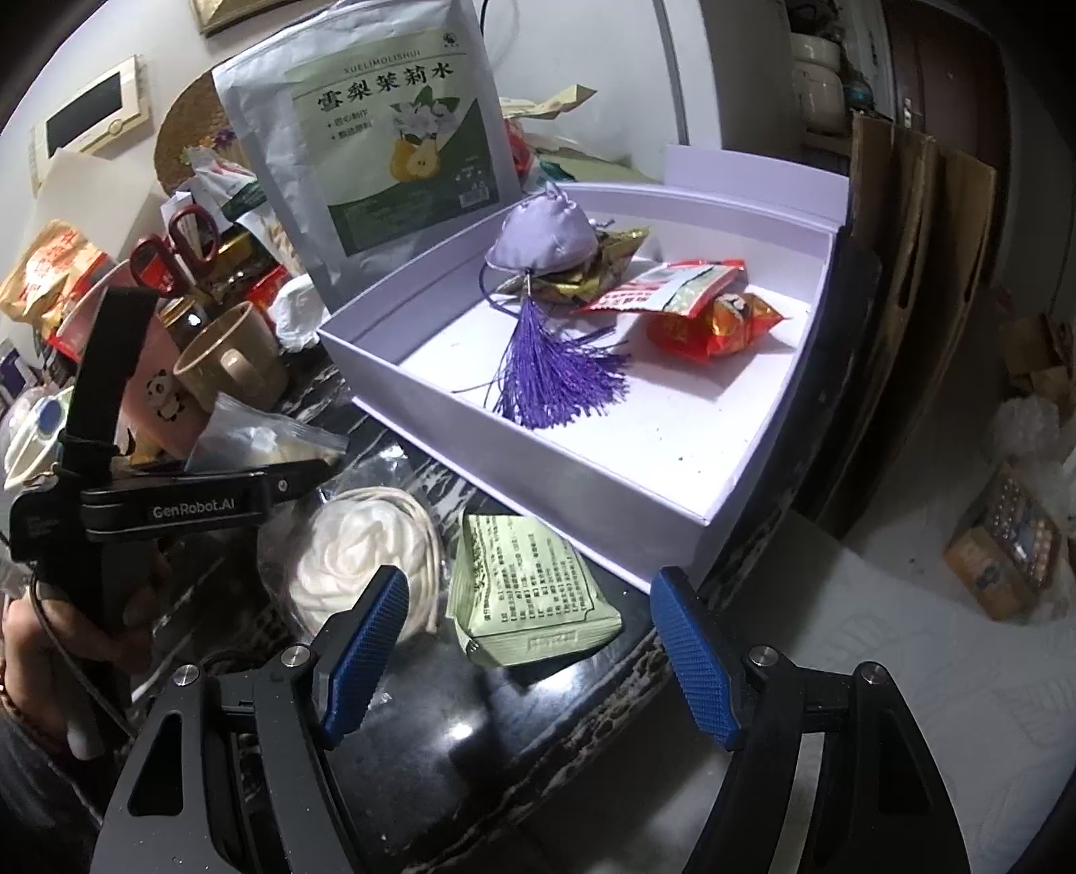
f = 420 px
- If the pale green packet at <524, 599> were turned to face away from the red snack packet at <734, 320>, which way would it face in the image, left or right?
= left
- Approaching the red snack packet at <734, 320> to sweep it apart from the pale green packet at <524, 599>: come at it from the right or left, in camera terms?
= left
